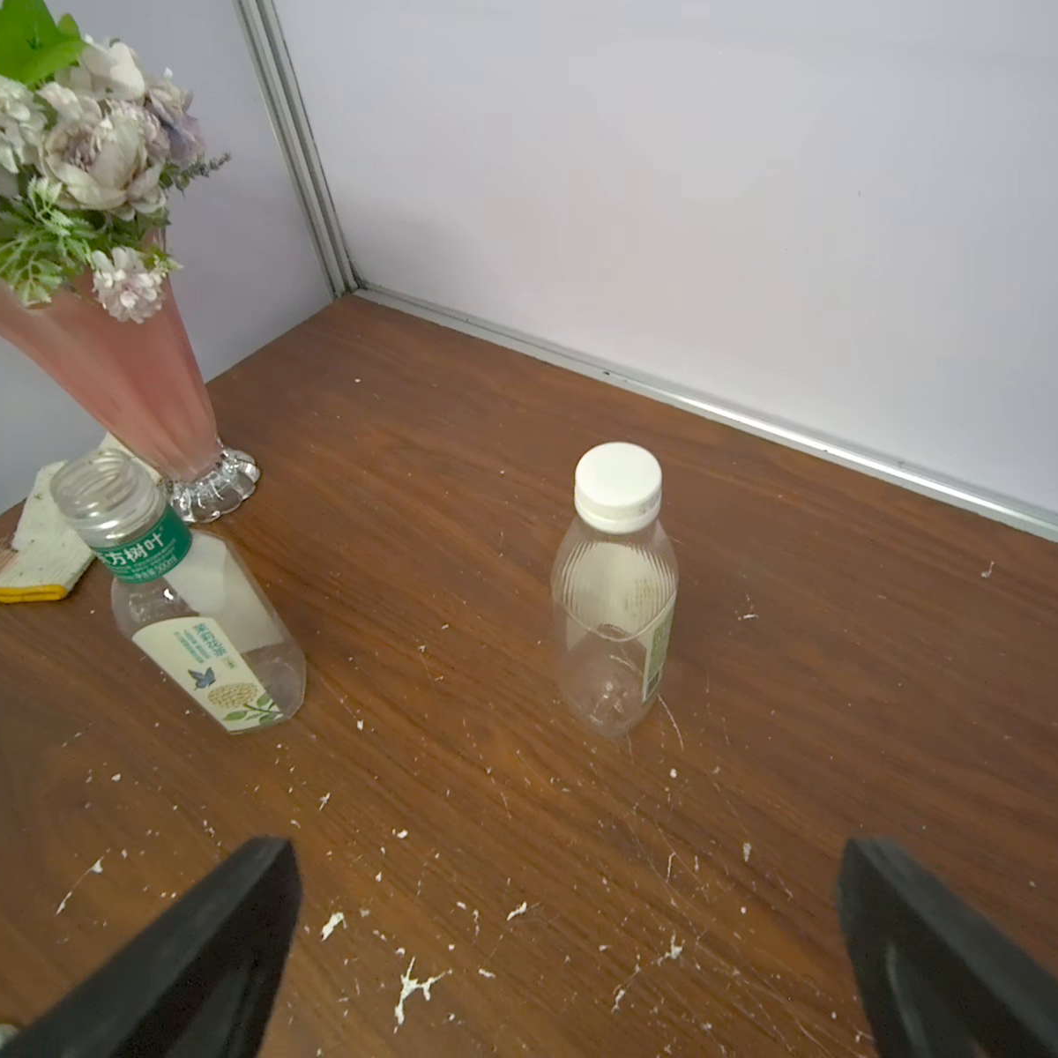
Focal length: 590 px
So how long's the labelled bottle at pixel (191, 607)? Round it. I'd say 20 centimeters.
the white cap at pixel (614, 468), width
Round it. Best guess: 4 centimeters.
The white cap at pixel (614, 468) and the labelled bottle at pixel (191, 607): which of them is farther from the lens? The labelled bottle is the more distant one.
